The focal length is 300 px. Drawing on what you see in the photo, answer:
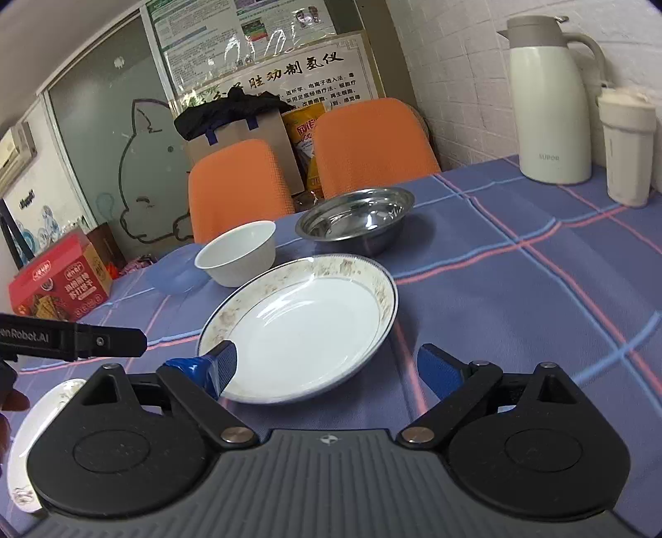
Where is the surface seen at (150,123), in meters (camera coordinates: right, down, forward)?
(-0.908, -0.740, 1.242)

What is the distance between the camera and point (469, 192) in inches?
16.18

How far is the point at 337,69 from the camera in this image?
115.0cm

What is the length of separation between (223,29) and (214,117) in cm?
47.1

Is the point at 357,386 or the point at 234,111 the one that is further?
the point at 234,111

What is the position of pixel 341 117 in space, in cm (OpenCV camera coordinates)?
(3.7, -48.0, 89.0)

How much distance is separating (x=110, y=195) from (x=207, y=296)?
157.8cm

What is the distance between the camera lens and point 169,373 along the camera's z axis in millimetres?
79

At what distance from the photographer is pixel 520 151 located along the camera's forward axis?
0.402 metres

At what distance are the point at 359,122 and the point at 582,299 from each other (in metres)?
0.863

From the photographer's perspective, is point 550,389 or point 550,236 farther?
point 550,236

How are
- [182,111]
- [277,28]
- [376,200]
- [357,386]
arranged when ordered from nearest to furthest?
[357,386]
[376,200]
[277,28]
[182,111]

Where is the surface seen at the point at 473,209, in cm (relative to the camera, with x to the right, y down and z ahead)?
(18.7, -7.9, 36.6)

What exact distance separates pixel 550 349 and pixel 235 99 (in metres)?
1.330

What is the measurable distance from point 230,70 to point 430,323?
4.595 feet

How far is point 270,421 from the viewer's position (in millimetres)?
196

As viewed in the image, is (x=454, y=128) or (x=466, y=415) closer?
(x=466, y=415)

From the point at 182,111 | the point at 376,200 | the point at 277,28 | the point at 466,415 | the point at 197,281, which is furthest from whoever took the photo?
the point at 182,111

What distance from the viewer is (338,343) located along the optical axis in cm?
24.0

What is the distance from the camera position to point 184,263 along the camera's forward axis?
17.15 inches

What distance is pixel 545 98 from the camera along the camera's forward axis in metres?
0.303

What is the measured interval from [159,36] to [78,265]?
1263 millimetres

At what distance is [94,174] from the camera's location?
4.387ft
